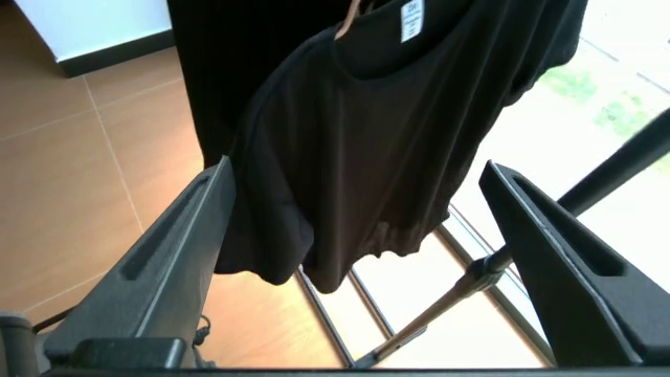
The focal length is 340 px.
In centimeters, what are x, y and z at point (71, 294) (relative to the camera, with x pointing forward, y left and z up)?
(115.3, 89.8, -36.2)

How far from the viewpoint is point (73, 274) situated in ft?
3.910

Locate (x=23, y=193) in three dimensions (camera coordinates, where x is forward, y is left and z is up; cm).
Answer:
(135.4, 125.0, -1.5)

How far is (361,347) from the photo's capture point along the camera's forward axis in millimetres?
1107

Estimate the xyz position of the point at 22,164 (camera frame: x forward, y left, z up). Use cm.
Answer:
(142.2, 131.8, 10.5)

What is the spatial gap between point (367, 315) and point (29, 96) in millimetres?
1882

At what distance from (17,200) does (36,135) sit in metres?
0.343

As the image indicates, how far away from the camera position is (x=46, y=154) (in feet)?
4.781

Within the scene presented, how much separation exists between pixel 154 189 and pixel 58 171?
0.430 meters

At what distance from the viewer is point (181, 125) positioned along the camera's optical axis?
1584mm

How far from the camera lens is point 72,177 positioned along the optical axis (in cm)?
140.5

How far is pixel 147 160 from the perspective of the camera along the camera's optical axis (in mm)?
1468

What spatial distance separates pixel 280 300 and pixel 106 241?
2.303ft

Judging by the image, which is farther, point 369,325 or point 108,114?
point 108,114

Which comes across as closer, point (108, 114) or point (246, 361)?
point (246, 361)

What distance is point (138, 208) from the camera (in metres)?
1.348

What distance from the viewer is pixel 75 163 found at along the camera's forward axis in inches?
56.70

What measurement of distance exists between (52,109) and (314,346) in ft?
5.342

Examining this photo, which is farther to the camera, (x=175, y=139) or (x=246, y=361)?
(x=175, y=139)

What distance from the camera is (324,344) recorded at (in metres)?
1.113

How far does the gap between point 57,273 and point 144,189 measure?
41.8cm
